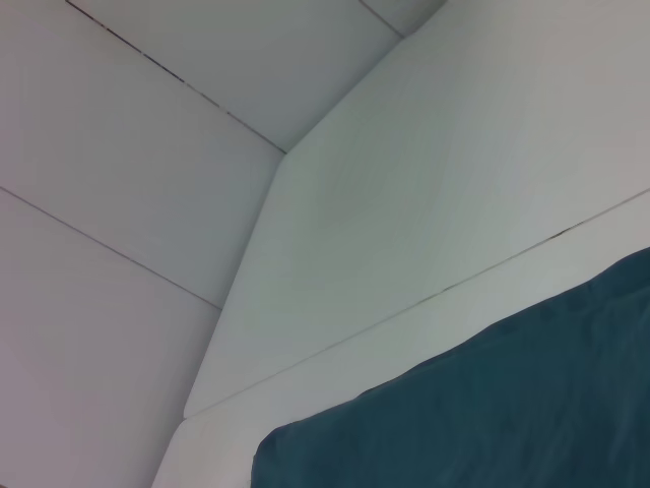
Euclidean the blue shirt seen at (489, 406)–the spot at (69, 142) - 33.9 inches
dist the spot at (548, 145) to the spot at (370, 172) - 13.5 inches
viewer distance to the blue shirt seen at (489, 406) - 16.0 inches
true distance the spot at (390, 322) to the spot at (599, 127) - 9.5 inches
